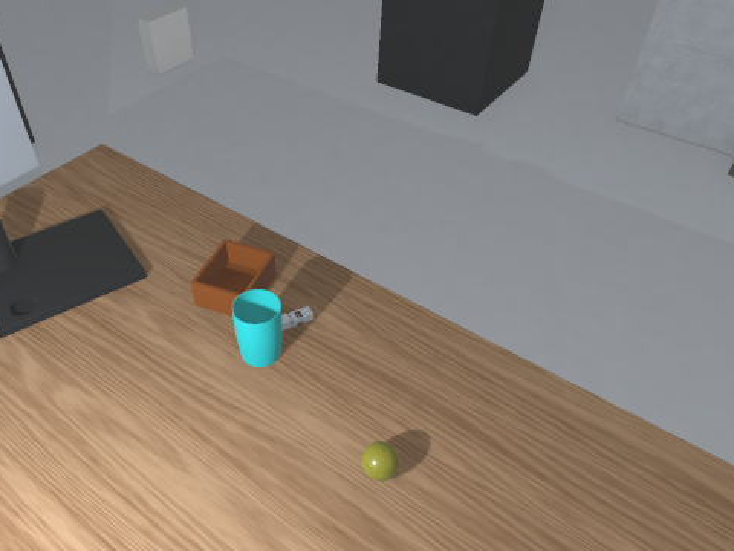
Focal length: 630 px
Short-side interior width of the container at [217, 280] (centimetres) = 6.7 cm
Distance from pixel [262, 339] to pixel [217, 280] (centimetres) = 17.4 cm
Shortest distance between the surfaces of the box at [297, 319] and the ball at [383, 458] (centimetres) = 20.6 cm
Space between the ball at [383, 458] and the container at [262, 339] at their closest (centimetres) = 16.5 cm
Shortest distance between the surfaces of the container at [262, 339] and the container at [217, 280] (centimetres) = 2.8 cm
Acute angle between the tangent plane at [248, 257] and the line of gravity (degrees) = 1°
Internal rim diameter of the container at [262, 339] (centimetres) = 5.5 cm
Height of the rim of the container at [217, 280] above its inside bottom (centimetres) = 3.8 cm
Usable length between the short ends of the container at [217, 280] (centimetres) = 8.3 cm
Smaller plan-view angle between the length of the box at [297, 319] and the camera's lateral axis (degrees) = 28°
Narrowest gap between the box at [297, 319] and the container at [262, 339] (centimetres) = 0.8 cm
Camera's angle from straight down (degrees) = 47°
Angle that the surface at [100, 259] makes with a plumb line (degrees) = 90°
